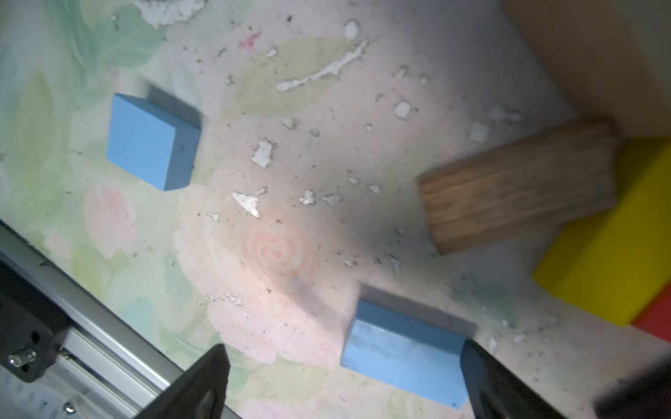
Should the gripper move to the right or to the left in order to line up with the blue cube seen at (152, 141)?
Answer:
left
Is the robot's gripper left of the blue brick seen at (409, 354) in this frame?
Answer:
yes
Relative to the photo, should the blue cube seen at (152, 141) be pushed down or up so it arrives at the blue brick seen at (409, 354)?
Answer:
down
